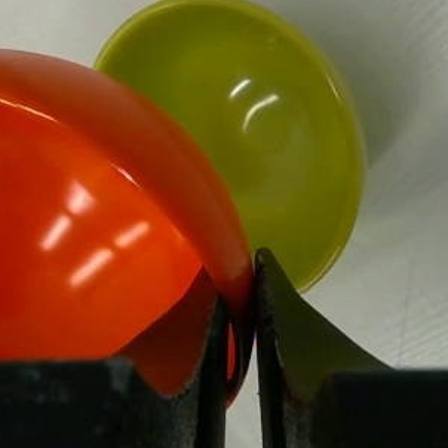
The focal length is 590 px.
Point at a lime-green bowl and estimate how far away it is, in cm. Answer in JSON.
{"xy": [233, 73], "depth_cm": 22.7}
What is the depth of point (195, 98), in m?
0.234
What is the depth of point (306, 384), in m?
0.069
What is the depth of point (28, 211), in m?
0.178
